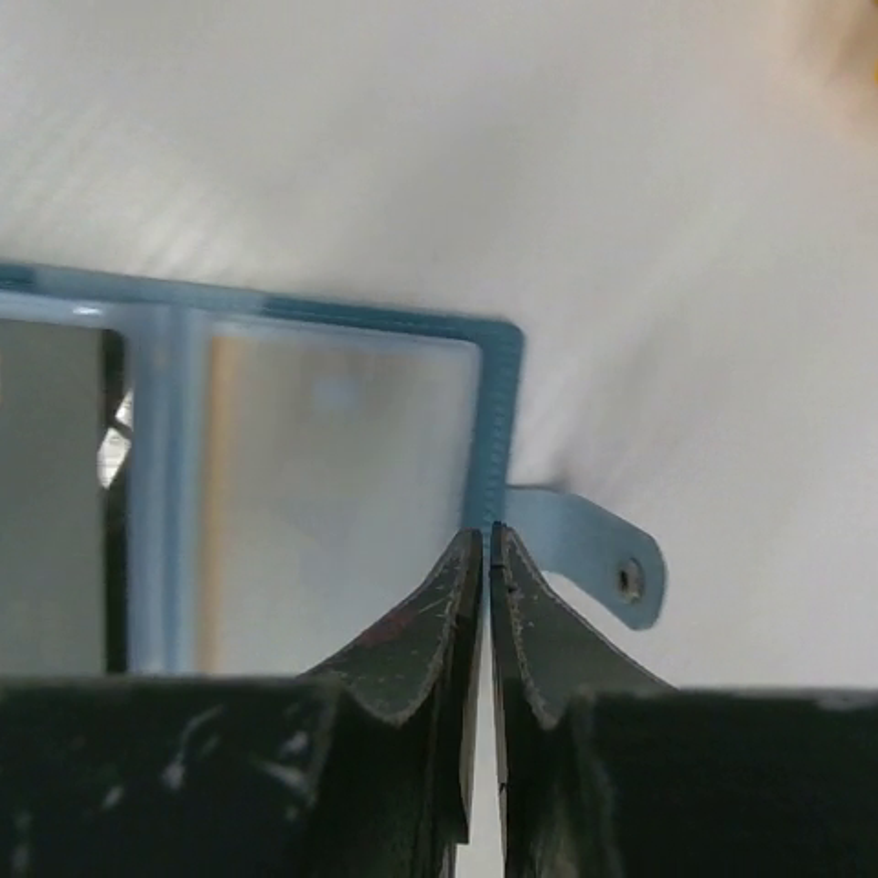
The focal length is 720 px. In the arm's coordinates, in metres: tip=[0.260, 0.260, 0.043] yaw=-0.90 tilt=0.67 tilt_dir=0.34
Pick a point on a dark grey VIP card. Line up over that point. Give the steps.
Dark grey VIP card: pixel (19, 397)
Where the gripper would land: (460, 501)
Offset right in the image ≈ -0.090 m
Offset up in the image ≈ 0.029 m
Image right, in the arm's axes = (cos(yaw), sin(yaw)) = (cos(-0.90), sin(-0.90)) = (0.622, -0.783)
Image up, in the arm's axes = (-sin(yaw), cos(yaw)) = (0.783, 0.622)
Move = offset right × image right + offset up × image up = -0.090 × (0.622, -0.783) + 0.029 × (0.783, 0.622) = (-0.033, 0.089) m
Target = tip + move = (0.260, 0.260) + (-0.033, 0.089) = (0.227, 0.349) m
Distance to move = √((-0.033)² + 0.089²) = 0.095 m
Lined up before the move (within 0.02 m)? 0.095 ≥ 0.02, so no
